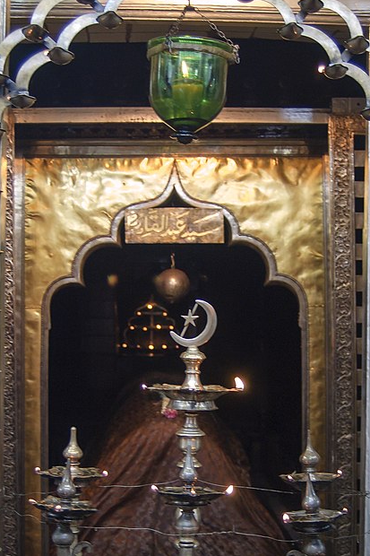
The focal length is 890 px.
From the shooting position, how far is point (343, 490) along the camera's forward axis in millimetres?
5911

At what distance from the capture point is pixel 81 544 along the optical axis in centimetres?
391

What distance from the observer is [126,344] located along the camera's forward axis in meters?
9.07

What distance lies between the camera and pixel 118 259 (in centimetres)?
897

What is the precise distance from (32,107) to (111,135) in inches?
21.8

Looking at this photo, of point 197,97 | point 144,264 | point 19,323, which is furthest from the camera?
point 144,264

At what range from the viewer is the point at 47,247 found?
19.8ft

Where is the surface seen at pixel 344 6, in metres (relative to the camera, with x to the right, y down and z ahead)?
(0.74, -1.25, 4.17)

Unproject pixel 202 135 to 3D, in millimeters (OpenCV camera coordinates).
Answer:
(116, -965, 6088)

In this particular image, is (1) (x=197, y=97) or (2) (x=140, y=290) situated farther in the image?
(2) (x=140, y=290)

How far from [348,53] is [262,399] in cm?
541

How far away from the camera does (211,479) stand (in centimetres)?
624

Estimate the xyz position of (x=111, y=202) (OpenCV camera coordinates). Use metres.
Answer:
(-0.50, -0.51, 6.05)

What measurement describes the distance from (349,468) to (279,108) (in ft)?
7.96

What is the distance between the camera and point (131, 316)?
910 cm

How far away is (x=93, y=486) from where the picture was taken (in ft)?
20.9

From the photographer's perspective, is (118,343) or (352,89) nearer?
(352,89)

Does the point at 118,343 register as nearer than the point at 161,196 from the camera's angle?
No

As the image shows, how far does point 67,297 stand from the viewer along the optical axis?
8749 millimetres

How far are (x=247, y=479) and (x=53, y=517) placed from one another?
3.03m

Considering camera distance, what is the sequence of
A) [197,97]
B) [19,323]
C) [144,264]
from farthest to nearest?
[144,264] → [19,323] → [197,97]

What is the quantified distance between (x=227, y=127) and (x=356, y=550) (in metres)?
2.94

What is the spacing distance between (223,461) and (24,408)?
5.05 feet
